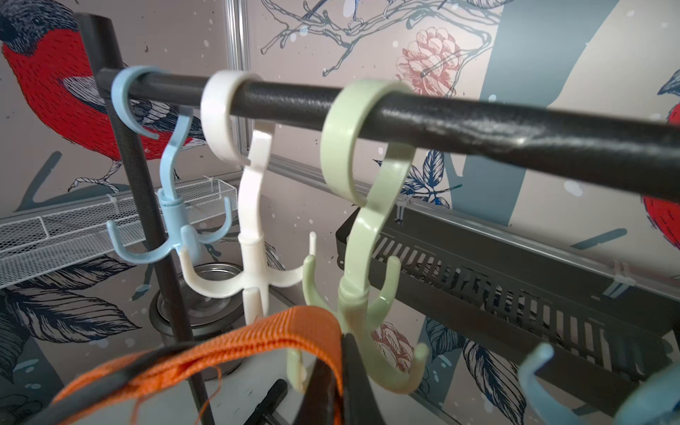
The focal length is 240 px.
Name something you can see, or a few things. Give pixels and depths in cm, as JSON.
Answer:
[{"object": "blue hook", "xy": [173, 220], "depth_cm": 18.3}, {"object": "pale green hook", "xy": [364, 301], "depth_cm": 11.2}]

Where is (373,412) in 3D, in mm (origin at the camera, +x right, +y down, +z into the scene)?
(9, 47, 60)

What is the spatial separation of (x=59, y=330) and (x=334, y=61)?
0.736 m

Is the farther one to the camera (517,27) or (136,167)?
(517,27)

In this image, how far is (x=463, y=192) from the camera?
41.2 centimetres

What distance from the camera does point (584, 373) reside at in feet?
0.765

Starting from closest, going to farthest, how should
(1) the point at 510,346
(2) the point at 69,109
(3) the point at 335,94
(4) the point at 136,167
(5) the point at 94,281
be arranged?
(3) the point at 335,94 → (4) the point at 136,167 → (1) the point at 510,346 → (2) the point at 69,109 → (5) the point at 94,281

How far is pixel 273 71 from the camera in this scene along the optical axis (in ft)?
1.834

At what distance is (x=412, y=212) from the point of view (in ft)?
1.339

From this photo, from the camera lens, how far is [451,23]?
1.178 feet

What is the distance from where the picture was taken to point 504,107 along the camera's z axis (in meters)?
0.063

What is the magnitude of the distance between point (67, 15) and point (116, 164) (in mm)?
222

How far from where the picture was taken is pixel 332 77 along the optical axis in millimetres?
487

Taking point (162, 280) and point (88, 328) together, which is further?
point (88, 328)

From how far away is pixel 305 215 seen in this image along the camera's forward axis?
643 millimetres

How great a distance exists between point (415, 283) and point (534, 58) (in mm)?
322

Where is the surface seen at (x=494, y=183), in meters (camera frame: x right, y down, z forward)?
(0.252, -0.039, 0.382)

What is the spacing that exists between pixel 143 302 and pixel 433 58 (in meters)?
0.795
